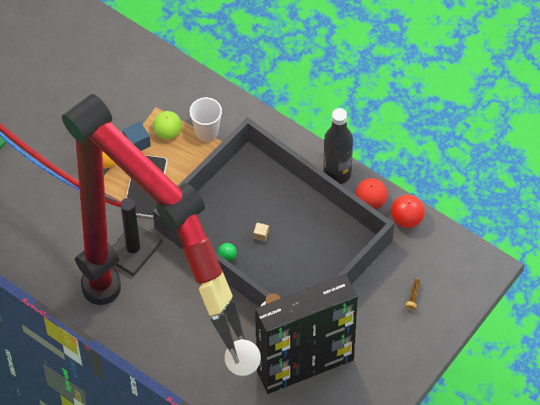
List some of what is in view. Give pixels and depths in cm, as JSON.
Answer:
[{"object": "box", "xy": [306, 333], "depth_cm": 426.1}, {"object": "bottle", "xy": [338, 148], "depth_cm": 454.4}]

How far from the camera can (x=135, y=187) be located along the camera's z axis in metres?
4.656

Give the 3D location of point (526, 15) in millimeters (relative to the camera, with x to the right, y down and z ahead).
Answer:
(683, -496, 5844)

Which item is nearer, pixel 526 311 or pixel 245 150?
pixel 245 150

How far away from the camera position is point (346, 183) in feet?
15.314

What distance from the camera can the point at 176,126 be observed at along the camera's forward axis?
15.384 ft

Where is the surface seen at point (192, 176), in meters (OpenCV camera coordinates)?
(-0.161, -0.054, 4.592)

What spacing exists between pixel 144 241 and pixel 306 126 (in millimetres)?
1183

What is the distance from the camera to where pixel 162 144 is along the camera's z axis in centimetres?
471.9

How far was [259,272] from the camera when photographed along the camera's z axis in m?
4.558

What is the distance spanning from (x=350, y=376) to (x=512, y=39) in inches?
64.73

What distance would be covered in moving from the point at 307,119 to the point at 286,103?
7.3 centimetres

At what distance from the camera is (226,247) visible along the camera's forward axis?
4544 millimetres

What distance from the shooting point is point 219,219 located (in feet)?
15.165

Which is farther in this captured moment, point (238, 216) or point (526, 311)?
point (526, 311)

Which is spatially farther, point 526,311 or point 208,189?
point 526,311

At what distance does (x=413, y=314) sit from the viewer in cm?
451.1

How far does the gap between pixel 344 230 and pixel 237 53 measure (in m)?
1.290
